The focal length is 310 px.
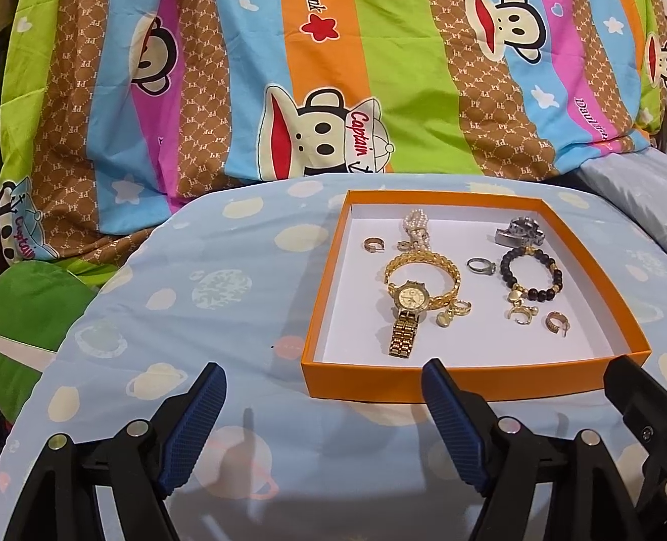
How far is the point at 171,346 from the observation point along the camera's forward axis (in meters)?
0.192

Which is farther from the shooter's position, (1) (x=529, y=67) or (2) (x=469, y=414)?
(1) (x=529, y=67)

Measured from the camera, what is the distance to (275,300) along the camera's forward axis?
223 millimetres

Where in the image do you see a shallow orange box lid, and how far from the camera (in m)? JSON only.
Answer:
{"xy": [322, 336], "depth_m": 0.174}

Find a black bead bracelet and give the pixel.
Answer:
(531, 275)

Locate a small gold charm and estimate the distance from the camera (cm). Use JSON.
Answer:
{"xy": [523, 311], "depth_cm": 18.7}

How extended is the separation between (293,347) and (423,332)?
0.267 ft

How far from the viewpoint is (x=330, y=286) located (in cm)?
20.4

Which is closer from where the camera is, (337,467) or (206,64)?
(337,467)

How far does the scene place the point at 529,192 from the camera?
350mm

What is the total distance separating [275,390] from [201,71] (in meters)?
0.588

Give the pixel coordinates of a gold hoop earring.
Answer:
[558,324]

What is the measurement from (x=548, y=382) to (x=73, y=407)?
296 mm

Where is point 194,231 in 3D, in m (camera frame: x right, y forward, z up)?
(-0.156, 0.326, 0.045)

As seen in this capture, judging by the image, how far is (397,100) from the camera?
44.3 centimetres

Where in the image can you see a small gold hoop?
(373, 245)

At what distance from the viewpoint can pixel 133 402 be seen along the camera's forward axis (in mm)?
154

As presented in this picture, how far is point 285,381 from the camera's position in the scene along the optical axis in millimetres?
167

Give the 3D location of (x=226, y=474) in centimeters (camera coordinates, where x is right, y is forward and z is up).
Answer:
(-5.1, 12.1, -9.9)

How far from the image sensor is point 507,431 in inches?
2.54

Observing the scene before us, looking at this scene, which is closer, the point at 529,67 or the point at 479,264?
the point at 479,264

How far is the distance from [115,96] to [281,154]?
31.5 centimetres

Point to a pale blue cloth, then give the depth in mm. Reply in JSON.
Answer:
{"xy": [130, 336], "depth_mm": 201}
